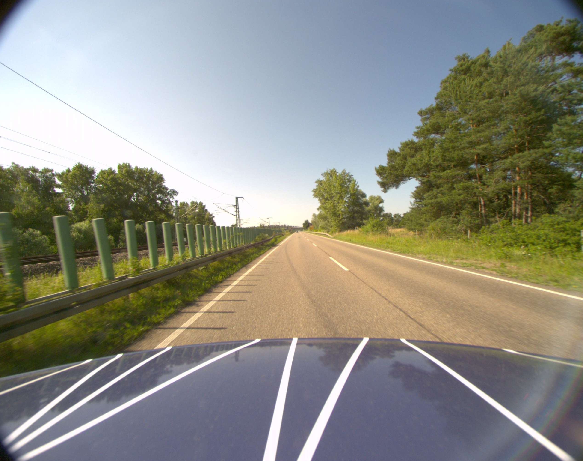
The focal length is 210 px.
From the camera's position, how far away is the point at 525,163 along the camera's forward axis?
1068 centimetres

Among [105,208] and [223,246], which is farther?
[105,208]

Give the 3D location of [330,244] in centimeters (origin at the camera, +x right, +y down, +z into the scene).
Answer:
(415, 148, 2204)

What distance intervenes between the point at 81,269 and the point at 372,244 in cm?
2160

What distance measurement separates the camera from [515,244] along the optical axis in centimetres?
899

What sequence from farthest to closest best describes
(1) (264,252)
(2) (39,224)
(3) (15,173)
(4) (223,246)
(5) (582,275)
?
(3) (15,173), (2) (39,224), (1) (264,252), (4) (223,246), (5) (582,275)

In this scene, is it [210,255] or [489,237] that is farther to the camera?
[489,237]

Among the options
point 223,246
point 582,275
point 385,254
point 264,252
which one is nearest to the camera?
point 582,275

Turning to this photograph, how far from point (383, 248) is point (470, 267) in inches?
319

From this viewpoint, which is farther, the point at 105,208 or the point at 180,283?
the point at 105,208

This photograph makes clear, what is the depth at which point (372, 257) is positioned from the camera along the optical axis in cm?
1165

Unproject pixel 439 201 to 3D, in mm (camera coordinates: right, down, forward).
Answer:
(11542, -2257, 16194)

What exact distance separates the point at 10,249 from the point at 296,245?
19822mm

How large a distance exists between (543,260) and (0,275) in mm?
14491

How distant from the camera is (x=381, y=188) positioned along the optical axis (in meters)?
24.3

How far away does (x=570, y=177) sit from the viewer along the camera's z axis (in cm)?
1074

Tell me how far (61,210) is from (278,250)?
65026 millimetres

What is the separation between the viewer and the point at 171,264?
6.03 m

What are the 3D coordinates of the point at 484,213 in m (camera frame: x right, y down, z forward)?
(13.05, -1.17, 13.94)

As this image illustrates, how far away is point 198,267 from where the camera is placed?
7178 millimetres

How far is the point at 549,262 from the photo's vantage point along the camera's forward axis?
7201mm

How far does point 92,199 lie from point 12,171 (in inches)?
766

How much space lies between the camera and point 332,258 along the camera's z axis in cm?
1188
